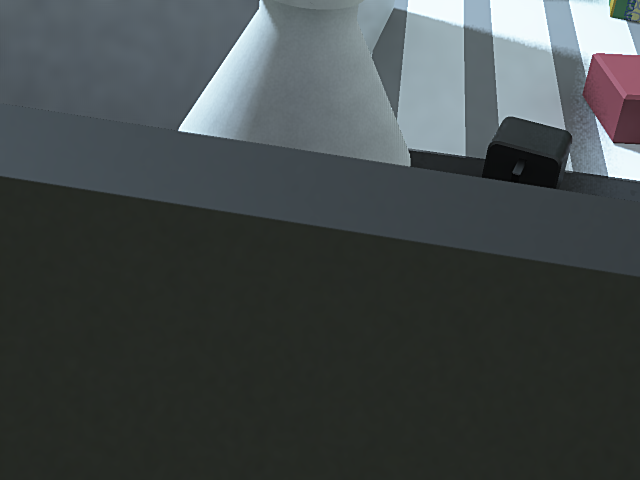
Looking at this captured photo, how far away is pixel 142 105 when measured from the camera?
1.894 feet

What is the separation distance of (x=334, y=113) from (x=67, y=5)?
0.298 m

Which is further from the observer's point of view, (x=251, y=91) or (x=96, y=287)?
(x=251, y=91)

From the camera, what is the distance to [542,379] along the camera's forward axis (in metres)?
0.162

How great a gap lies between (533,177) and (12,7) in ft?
0.886

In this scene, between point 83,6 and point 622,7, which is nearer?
point 83,6

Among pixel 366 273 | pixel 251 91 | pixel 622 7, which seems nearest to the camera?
pixel 366 273

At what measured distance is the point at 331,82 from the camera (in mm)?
298

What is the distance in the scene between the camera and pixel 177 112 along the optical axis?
1.886 ft

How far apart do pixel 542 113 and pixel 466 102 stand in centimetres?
4.5

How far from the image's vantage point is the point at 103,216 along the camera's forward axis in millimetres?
157

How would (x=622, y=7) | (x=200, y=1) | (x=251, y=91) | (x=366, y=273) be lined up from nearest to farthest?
(x=366, y=273) < (x=251, y=91) < (x=200, y=1) < (x=622, y=7)

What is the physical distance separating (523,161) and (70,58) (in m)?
0.230

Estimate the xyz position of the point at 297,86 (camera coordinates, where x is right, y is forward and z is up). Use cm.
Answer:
(-0.6, 29.6, 3.9)

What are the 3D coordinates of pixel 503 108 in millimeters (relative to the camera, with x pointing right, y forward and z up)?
(108, 680, 78)

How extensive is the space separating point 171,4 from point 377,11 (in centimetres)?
20.1

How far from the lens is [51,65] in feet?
1.893

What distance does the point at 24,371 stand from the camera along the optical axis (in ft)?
0.569

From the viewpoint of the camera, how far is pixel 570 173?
2.048ft

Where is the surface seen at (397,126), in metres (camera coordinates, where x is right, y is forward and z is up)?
(0.022, 0.323, 0.032)

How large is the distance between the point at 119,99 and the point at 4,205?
0.430 metres

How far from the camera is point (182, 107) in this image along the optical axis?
0.573m
